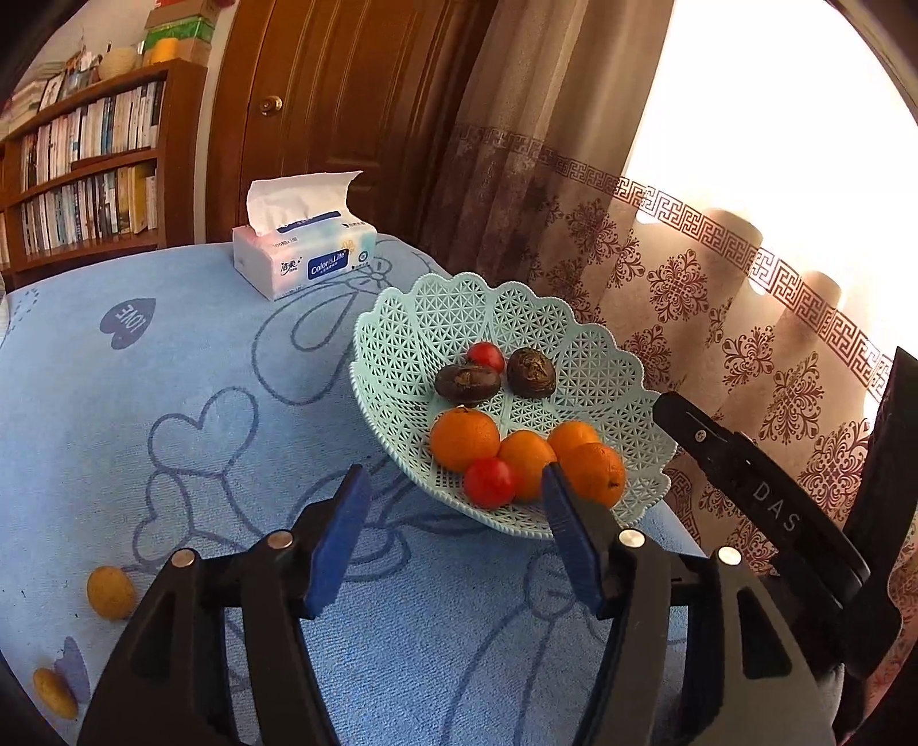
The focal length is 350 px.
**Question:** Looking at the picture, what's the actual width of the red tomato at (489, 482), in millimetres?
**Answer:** It's about 26 mm across.

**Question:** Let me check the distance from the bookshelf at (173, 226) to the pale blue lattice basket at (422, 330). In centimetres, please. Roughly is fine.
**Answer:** About 103 cm.

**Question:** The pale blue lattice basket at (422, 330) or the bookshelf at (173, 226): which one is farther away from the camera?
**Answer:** The bookshelf.

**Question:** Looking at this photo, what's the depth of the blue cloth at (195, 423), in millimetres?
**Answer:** I'd say 168 mm.

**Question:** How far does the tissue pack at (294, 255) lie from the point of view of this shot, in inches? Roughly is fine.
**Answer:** Roughly 11 in.

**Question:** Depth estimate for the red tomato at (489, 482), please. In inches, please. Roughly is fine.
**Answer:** Maybe 7 in.

